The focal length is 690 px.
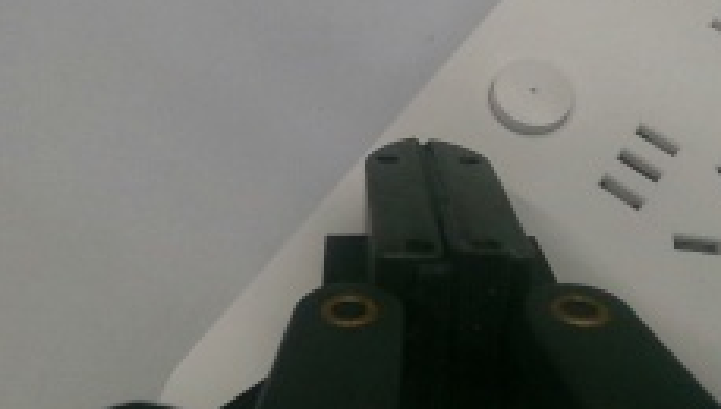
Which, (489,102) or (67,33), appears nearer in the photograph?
(489,102)

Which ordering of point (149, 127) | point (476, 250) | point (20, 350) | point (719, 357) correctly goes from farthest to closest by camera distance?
point (149, 127) → point (20, 350) → point (719, 357) → point (476, 250)

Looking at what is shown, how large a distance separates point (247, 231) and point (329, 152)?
0.03 m

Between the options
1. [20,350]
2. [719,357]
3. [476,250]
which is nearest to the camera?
[476,250]

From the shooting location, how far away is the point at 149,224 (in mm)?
153

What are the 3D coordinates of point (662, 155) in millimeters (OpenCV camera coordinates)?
(55, -9, 126)

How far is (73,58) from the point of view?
17.1 centimetres

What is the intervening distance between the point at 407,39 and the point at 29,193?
98 millimetres

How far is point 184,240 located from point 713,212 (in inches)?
4.15

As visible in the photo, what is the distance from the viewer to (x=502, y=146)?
0.418 feet

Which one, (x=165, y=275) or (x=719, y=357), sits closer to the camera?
(x=719, y=357)

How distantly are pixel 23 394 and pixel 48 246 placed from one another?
0.03m

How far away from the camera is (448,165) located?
96 mm

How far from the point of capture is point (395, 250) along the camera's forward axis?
78 millimetres

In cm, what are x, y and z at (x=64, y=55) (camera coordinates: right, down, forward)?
(-7.6, -3.8, 17.1)

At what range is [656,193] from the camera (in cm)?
12.3

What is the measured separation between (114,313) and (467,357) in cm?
9.3

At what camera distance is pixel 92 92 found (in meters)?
0.17

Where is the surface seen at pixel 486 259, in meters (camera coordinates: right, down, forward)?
(0.014, 0.006, 0.076)

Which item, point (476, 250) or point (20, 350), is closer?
point (476, 250)

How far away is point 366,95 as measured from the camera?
0.17 meters

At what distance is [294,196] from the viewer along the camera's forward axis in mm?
156

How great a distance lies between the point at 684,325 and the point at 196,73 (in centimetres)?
12.1
